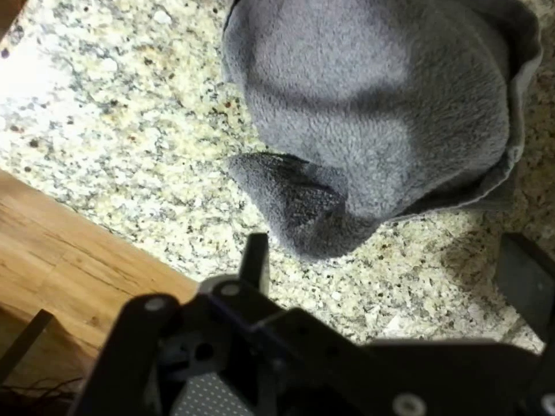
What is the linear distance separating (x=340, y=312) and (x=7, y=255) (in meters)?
1.190

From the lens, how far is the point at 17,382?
55.13 inches

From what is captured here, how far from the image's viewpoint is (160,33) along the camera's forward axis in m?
0.347

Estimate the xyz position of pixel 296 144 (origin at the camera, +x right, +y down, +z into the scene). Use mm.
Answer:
(11, -36, 235)

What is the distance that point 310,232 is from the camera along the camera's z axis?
10.10 inches

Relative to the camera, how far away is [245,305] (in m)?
0.109

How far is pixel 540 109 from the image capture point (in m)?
0.400

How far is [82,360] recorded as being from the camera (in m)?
1.409

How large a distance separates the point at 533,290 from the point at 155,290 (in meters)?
1.347

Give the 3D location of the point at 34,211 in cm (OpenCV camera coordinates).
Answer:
(-68.3, 0.9, 125.2)

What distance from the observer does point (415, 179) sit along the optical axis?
21.7 centimetres

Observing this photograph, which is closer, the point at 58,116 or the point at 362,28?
the point at 362,28

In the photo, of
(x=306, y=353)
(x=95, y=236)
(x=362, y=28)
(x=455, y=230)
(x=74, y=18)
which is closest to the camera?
(x=306, y=353)

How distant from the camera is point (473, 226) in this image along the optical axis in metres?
0.425

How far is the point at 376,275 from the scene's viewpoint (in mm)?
429

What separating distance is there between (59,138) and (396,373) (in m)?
0.359

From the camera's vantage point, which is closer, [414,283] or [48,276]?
[414,283]

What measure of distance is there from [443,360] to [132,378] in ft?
0.210

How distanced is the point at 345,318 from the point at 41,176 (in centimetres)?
31.0

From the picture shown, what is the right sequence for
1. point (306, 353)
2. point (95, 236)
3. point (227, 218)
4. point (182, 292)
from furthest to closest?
1. point (182, 292)
2. point (95, 236)
3. point (227, 218)
4. point (306, 353)

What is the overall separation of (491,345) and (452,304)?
38.8 cm

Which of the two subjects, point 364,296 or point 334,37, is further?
point 364,296

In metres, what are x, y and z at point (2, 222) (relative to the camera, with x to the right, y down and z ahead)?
(-0.770, 0.040, 1.249)
